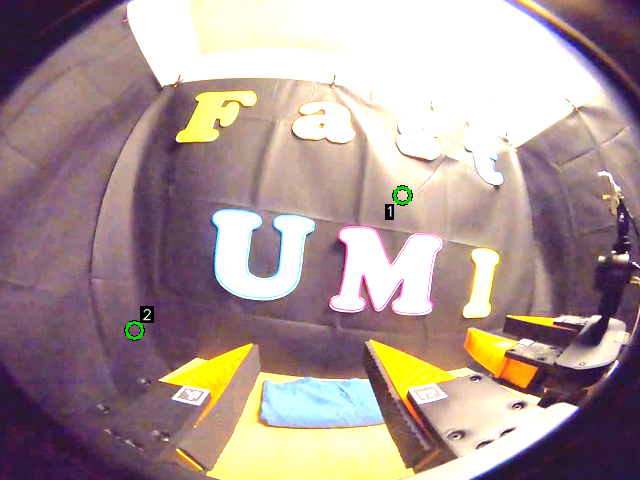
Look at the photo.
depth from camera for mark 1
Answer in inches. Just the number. 28.3
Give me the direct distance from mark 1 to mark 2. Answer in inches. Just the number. 43.3
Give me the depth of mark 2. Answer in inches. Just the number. 23.3
